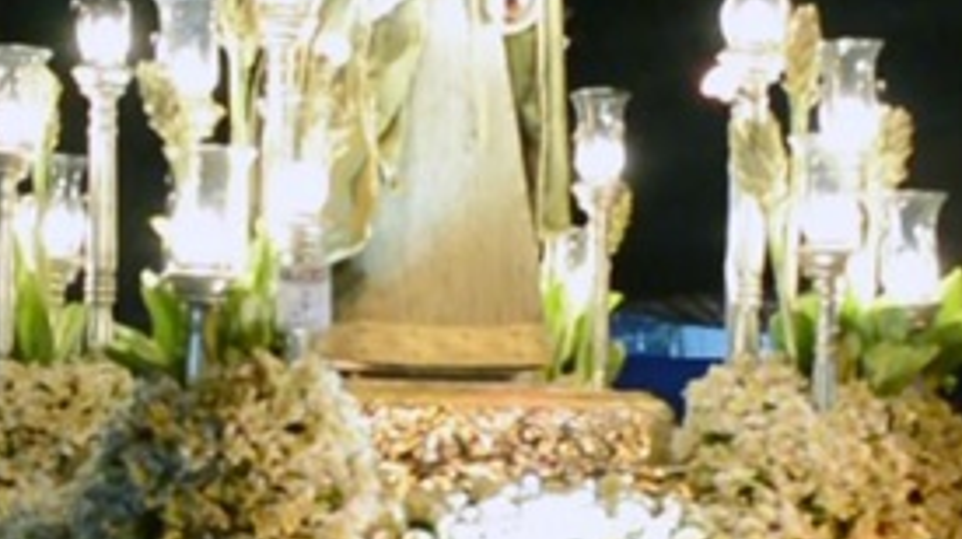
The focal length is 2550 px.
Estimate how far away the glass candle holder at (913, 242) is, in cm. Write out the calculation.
Opposite edges: (916, 188), (910, 310)
Actual size ≈ 35.0 cm
Size in pixels = √((916 - 910)² + (310 - 188)²) = 122 px
Distance from the camera = focal length × actual size / size in pixels = 2550 × 35.0 / 122 = 731.6 cm
